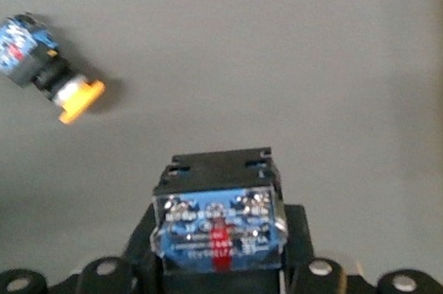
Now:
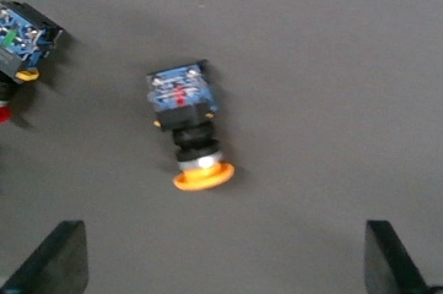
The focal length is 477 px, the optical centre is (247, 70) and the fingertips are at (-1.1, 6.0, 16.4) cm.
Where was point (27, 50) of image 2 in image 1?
out of view
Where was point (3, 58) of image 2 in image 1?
out of view
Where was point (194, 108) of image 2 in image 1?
[31, 54]
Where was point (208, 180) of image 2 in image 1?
[82, 102]
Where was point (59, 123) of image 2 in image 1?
out of view
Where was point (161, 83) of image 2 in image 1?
out of view
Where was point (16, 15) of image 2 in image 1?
out of view
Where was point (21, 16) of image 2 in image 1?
out of view
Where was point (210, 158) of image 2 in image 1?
[72, 85]
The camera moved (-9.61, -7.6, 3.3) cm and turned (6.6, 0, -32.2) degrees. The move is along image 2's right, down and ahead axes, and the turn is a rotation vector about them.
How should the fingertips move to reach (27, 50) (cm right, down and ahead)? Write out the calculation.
Same point in image 1: out of view, so can't triangulate
Estimated depth ~ 30.3 cm
Right of the camera = (x - centre x) * depth / focal length = (27 - 247) * 30.3 / 477 = -14.0 cm
Down from the camera = (y - centre y) * depth / focal length = (50 - 70) * 30.3 / 477 = -1.3 cm
From the fingertips = (right, down, depth) - fingertips = (-14.0, -1.3, 30.3) - (-1.1, 6.0, 16.4) = (-12.9, -7.3, 13.9) cm
If I closed now, would that point be between the fingertips? no
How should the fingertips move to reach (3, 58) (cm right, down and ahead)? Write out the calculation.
Same point in image 1: out of view, so can't triangulate
Estimated depth ~ 30.4 cm
Right of the camera ~ -15.7 cm
Down from the camera ~ -0.8 cm
From the fingertips = (right, down, depth) - fingertips = (-15.7, -0.8, 30.4) - (-1.1, 6.0, 16.4) = (-14.6, -6.8, 14.0) cm
If I closed now, would that point be between the fingertips? no
